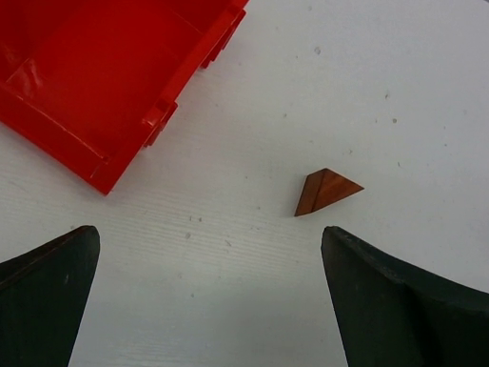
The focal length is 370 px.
Q: Scanning the image from left to right, would you reach the reddish-brown wedge @ x=325, y=192 before or after the gripper?
A: before
B: after
A: B
Q: Which edge of the image, left or right, is the reddish-brown wedge @ x=325, y=192 closer to than the gripper is?
A: right
B: left
A: A
